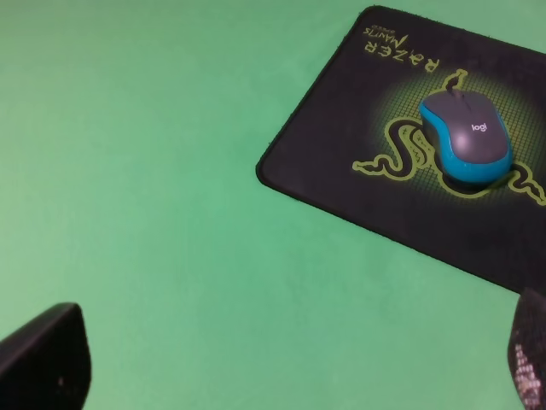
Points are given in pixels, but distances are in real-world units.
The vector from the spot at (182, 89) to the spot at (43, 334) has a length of 41.0 cm.
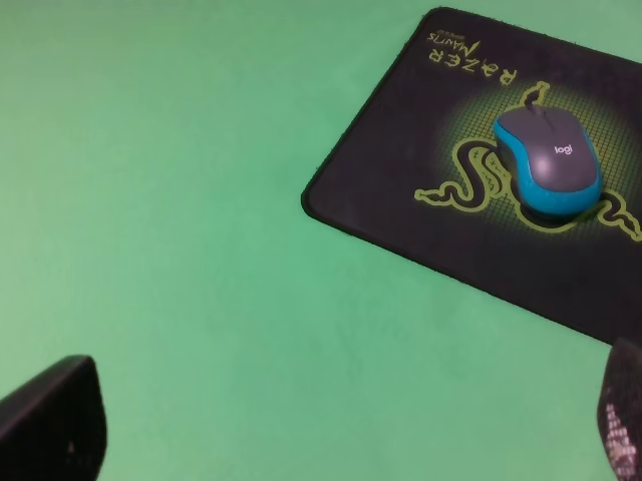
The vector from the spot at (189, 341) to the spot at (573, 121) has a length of 29.6 cm.
